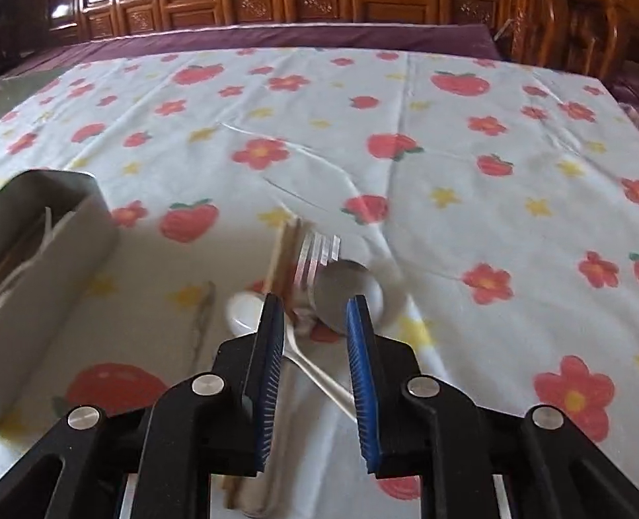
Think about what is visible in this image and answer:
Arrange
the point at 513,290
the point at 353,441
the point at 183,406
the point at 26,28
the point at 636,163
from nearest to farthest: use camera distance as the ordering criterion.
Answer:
the point at 183,406
the point at 353,441
the point at 513,290
the point at 636,163
the point at 26,28

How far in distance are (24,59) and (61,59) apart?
1.245 ft

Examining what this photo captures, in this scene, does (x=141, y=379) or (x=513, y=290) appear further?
(x=513, y=290)

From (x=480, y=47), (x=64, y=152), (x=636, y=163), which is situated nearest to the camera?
(x=636, y=163)

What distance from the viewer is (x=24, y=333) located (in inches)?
8.34

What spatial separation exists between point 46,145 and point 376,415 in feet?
1.832

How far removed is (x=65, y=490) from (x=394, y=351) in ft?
0.253

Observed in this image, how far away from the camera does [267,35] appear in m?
1.035

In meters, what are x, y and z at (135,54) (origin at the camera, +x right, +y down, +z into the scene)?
(-0.578, -0.624, 1.058)

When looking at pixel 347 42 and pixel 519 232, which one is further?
pixel 347 42

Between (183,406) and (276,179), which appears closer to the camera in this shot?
(183,406)

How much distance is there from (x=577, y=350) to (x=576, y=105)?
0.386m

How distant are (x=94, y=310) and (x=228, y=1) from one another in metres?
1.269

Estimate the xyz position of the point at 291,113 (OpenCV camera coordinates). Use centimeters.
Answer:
(-3.2, -16.5, 43.9)

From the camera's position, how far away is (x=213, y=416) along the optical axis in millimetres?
74

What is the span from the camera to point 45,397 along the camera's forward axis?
0.210 metres

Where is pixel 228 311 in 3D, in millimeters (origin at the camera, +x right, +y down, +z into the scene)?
(-58, 34, 256)

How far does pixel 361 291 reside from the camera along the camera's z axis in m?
0.251

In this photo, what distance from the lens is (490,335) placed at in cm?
23.1

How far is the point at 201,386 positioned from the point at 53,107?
687 millimetres

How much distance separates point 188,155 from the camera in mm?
390

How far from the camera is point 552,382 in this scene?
20.4 cm

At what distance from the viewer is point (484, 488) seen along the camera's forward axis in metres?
0.054
